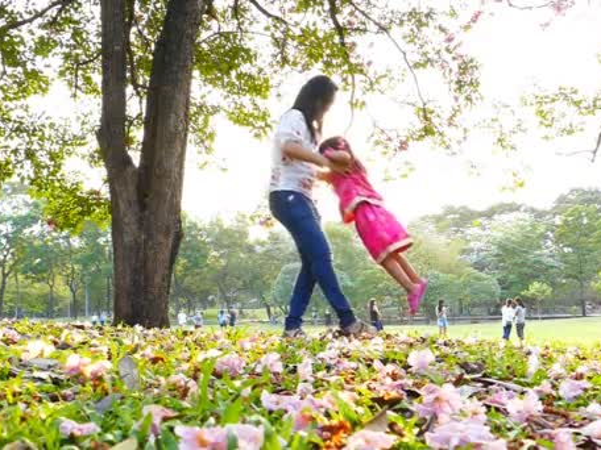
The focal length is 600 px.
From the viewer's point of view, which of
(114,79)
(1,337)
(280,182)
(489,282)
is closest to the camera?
(1,337)

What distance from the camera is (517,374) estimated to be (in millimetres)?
2790

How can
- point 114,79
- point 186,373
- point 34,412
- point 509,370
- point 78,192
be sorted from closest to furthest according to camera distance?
point 34,412 → point 186,373 → point 509,370 → point 114,79 → point 78,192

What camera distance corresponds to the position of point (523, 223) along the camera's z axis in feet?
227

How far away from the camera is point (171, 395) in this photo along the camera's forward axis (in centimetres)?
184

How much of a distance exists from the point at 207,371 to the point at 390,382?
2.20 feet

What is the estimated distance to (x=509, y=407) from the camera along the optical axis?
1.75m

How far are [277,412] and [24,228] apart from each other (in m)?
51.1

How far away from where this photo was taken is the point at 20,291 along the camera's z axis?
59416 millimetres

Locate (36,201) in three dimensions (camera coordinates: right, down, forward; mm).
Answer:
(-21956, -1918, 49362)

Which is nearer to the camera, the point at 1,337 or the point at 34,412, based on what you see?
the point at 34,412

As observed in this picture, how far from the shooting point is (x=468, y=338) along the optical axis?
5.77 m

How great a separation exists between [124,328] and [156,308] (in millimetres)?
1102

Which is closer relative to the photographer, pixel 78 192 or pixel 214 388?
pixel 214 388

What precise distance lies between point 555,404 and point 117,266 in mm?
4998

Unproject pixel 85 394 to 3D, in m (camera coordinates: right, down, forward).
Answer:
(-0.68, 0.53, 1.88)

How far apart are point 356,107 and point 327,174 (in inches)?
254

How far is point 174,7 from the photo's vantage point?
21.8 ft

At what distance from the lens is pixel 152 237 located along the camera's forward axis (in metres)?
6.18

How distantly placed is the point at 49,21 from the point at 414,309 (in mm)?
8330

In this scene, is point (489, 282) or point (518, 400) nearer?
point (518, 400)

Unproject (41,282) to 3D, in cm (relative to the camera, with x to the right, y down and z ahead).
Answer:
(-2490, 551, 5714)

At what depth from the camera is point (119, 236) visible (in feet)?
20.6
